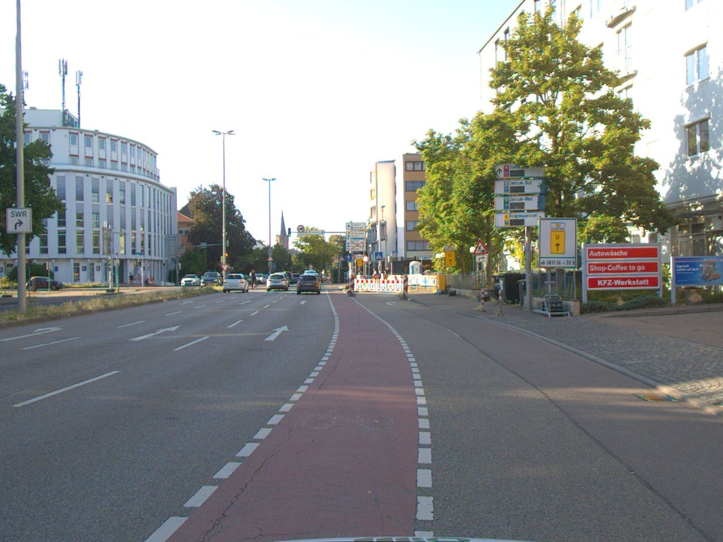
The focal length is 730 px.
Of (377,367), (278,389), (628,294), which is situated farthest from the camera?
(628,294)

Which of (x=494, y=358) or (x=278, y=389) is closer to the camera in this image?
(x=278, y=389)

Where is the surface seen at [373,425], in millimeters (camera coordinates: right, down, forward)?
(126, 1498, 7410)

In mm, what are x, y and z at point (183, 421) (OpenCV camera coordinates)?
(-1846, 1493, 7622)

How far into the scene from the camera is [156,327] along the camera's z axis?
21060 millimetres

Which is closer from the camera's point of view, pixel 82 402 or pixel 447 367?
pixel 82 402

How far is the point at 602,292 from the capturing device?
26718 mm

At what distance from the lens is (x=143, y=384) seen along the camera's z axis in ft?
33.5

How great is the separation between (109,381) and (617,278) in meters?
17.7

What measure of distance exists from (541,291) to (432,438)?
70.8 feet

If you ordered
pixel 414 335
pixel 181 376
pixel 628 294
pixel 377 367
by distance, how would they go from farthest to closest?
pixel 628 294 > pixel 414 335 > pixel 377 367 > pixel 181 376

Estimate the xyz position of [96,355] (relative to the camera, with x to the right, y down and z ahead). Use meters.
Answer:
(-4.93, 1.50, 13.65)

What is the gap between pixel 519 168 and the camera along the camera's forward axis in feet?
87.1

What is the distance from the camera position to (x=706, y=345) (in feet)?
43.7

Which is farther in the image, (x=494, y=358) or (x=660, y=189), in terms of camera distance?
(x=660, y=189)

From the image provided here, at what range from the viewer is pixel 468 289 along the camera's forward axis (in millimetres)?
41429

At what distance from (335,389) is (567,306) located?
629 inches

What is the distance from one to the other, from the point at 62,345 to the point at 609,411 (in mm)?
11838

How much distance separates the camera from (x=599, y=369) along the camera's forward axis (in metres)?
11.9

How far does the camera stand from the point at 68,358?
43.5 feet

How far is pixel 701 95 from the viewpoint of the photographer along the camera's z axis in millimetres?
28179

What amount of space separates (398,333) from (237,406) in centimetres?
1045

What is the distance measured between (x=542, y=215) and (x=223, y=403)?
1824 centimetres
